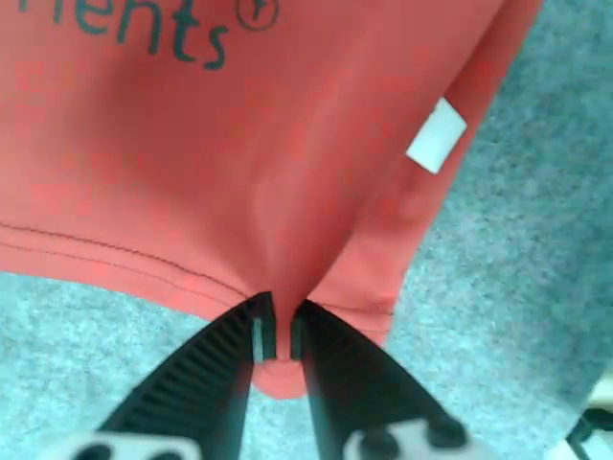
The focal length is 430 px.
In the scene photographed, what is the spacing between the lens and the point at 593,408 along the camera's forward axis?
0.539 ft

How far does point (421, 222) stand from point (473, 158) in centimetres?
2.5

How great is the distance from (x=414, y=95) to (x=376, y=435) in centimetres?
8.5

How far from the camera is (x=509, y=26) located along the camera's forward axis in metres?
0.114

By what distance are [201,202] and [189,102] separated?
29mm

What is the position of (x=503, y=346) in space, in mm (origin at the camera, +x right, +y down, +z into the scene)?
(71, 41, 155)

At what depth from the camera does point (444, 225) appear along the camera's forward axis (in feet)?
0.461

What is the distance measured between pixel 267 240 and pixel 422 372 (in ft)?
0.264

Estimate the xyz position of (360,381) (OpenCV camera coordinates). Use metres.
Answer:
(0.012, 0.032, 0.093)

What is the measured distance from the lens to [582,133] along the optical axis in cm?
13.0

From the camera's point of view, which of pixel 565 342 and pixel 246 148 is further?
pixel 565 342

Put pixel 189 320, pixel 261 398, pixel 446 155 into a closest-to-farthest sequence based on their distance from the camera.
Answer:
pixel 446 155 → pixel 189 320 → pixel 261 398

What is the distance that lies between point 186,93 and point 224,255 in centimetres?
4.9

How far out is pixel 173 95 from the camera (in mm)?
119

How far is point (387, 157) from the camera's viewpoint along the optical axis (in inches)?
4.82

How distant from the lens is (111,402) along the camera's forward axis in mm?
164

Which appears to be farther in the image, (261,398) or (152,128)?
(261,398)

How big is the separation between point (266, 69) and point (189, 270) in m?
0.065

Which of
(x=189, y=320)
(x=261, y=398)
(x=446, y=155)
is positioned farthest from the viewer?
(x=261, y=398)

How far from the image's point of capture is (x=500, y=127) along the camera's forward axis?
128mm

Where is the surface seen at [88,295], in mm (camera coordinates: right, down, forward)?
(-72, 21, 145)

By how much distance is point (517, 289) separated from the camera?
0.496 feet
